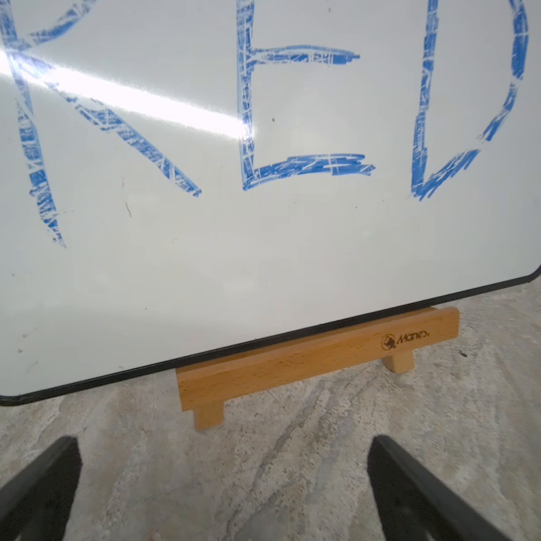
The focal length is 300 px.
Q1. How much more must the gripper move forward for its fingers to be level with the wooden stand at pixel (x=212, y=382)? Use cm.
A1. 6.2

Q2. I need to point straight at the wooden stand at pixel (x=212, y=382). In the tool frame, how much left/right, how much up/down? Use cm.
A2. left: 0.7 / down: 3.7

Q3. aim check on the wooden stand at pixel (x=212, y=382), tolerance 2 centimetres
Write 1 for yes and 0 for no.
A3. 0

